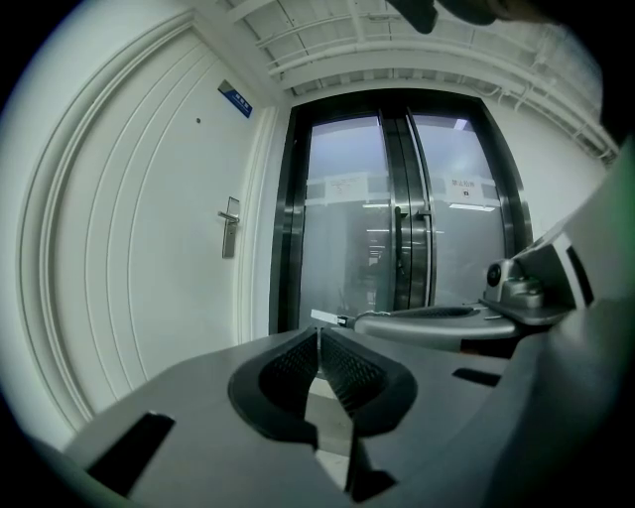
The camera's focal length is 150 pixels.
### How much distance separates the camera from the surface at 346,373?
7.3 cm

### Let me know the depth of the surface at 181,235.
49.4 cm

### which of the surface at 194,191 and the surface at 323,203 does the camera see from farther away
The surface at 323,203

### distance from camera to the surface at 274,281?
103.7 cm

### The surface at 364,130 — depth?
102.0 cm

